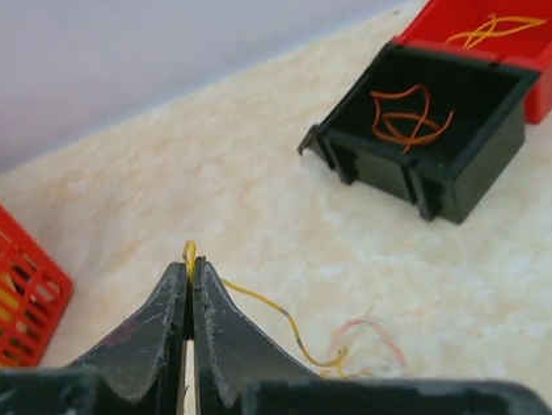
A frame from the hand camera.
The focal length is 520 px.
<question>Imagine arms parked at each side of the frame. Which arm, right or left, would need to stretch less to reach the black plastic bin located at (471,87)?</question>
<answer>right</answer>
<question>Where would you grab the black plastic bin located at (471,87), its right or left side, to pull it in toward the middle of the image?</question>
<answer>left</answer>
